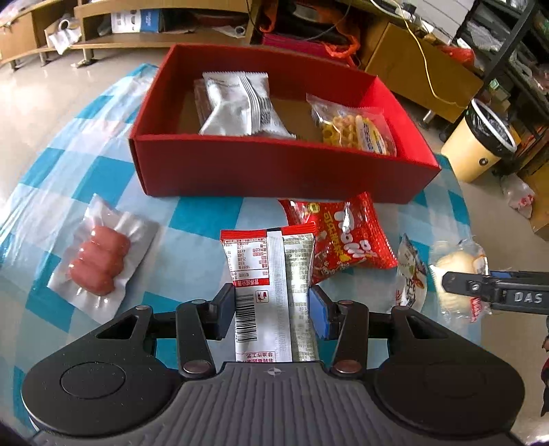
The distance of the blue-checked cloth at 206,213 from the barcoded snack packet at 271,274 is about 94 mm.
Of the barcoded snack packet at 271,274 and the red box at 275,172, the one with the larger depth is the red box.
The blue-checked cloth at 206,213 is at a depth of 211 mm.
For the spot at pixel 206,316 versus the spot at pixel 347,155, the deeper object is the spot at pixel 347,155.
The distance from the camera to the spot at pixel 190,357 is 64 mm.
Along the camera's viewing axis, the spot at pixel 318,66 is 282 mm out.
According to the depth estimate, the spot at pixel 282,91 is 309 mm from the camera.
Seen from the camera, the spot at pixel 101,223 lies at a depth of 174 mm.
